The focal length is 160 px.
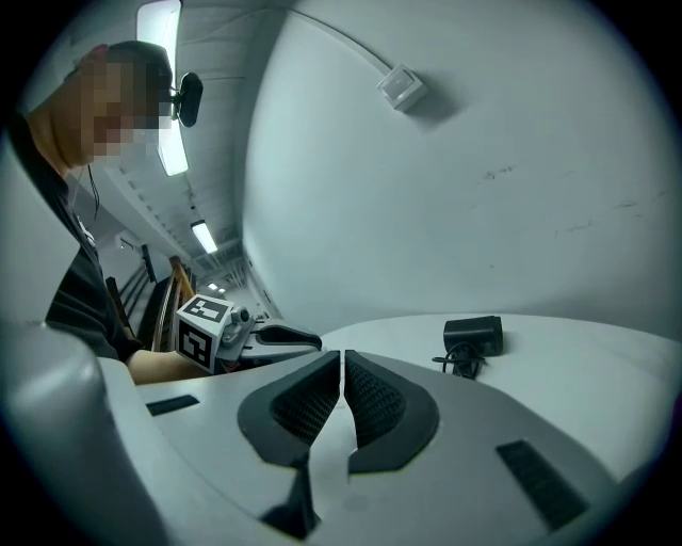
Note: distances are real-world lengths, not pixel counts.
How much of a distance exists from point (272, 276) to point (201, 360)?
2027 millimetres

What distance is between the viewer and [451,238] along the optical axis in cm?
34.4

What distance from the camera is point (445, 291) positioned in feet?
1.35

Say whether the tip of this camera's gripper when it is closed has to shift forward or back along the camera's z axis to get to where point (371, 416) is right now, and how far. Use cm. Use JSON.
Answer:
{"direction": "back", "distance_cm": 3.3}

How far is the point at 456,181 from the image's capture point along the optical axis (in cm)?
27.9

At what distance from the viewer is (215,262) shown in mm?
3331

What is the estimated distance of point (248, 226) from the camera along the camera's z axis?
1918 mm

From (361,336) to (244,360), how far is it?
1.561 ft

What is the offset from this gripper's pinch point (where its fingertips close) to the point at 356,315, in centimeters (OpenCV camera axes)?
(9.0, 17.2, 73.7)

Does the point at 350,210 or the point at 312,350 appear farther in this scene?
the point at 350,210

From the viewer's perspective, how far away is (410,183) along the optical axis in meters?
0.36

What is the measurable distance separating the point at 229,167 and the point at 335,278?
192.6 cm

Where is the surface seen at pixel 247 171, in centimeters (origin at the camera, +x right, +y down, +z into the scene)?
(-82.0, -89.8, 116.1)

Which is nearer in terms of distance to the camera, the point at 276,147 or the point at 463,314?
the point at 463,314

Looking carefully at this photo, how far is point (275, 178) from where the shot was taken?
2.802 ft

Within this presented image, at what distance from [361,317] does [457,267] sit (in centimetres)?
54.6

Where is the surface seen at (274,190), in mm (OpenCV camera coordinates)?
(-427, -532, 924)

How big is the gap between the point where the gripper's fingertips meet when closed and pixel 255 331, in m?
0.16

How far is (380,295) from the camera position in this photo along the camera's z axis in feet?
2.07

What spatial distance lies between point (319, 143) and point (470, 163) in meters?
0.50

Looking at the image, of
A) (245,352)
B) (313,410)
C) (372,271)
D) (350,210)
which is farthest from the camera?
(372,271)

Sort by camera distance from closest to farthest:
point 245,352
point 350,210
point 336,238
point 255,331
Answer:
point 245,352
point 255,331
point 350,210
point 336,238

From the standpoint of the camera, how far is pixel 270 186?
948 mm

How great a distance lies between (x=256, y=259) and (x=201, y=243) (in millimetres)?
932

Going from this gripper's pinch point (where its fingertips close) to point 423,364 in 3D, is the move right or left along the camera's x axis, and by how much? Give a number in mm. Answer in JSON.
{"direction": "right", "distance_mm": 199}

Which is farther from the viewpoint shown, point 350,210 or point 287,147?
point 287,147

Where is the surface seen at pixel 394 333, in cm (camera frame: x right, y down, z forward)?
(17.6, 19.7, 49.6)
